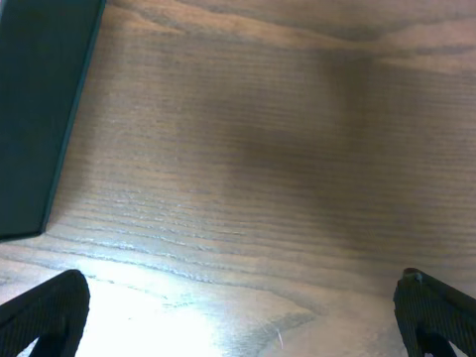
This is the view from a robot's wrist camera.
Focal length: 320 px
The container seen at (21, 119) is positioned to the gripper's left.
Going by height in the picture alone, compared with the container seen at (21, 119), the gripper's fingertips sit lower.
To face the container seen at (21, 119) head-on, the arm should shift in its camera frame up.
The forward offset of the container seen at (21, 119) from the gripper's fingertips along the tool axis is 9 centimetres.
